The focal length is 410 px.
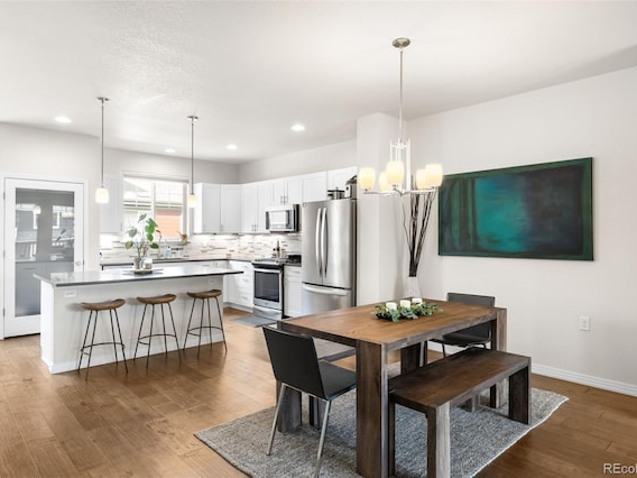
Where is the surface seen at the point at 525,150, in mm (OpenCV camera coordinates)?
(2030, -865, 4045)

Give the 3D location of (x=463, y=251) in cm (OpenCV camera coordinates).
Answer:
(158, 14, 449)

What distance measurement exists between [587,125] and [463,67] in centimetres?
127

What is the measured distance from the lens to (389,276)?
482cm

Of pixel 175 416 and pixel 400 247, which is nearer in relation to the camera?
pixel 175 416

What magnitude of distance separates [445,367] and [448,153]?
2.71 meters

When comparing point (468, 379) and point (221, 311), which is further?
point (221, 311)

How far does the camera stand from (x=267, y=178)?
7583mm

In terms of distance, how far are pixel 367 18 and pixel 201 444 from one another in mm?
2930

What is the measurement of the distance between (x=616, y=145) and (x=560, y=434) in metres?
2.41

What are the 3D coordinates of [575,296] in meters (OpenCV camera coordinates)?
(2.33, 0.52, 3.74)

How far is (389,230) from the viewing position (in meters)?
4.83

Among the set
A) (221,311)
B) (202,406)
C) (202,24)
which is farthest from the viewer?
(221,311)

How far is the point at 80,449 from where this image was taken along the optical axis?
101 inches

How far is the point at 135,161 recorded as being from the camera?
22.8 feet

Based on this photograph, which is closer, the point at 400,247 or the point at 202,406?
the point at 202,406

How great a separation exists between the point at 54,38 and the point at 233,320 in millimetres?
4483

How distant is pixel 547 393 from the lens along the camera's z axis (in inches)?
137

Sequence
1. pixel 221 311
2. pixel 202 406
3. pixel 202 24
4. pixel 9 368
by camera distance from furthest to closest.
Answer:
1. pixel 221 311
2. pixel 9 368
3. pixel 202 406
4. pixel 202 24

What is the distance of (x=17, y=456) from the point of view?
2483mm

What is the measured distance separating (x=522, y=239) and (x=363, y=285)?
1755 mm

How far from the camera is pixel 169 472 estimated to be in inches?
91.0

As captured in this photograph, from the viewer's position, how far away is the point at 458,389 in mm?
2305
